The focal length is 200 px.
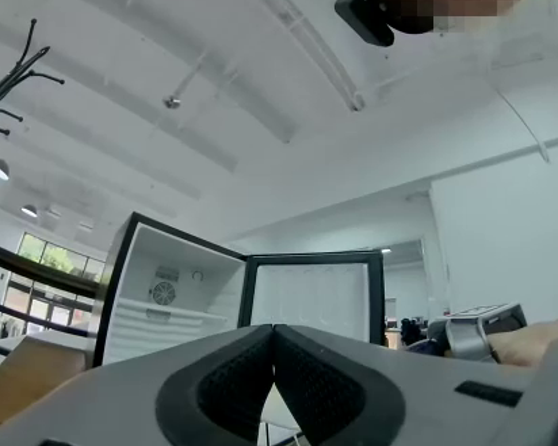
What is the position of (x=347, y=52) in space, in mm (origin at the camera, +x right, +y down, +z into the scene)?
(879, -2174, 2114)

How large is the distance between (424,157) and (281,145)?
2.47 meters

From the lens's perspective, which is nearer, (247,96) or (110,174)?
(247,96)

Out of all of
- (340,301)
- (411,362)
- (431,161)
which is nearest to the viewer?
(411,362)

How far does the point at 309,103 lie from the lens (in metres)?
2.95

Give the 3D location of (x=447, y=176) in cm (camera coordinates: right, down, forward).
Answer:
(178.1, -49.6, 180.1)

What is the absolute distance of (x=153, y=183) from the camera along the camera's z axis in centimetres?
405.9

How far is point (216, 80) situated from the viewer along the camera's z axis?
8.533 feet

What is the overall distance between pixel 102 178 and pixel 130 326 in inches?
192.02

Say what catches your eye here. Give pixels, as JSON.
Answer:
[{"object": "wooden table", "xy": [20, 370]}]

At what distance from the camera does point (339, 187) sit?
261.7 cm

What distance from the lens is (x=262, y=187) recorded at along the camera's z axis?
3612 mm

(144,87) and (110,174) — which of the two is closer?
(144,87)

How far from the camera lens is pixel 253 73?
8.485 ft

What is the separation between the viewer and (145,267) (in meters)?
0.72

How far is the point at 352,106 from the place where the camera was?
109.47 inches

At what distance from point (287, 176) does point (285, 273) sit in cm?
279.1

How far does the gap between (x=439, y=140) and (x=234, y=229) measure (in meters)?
3.31
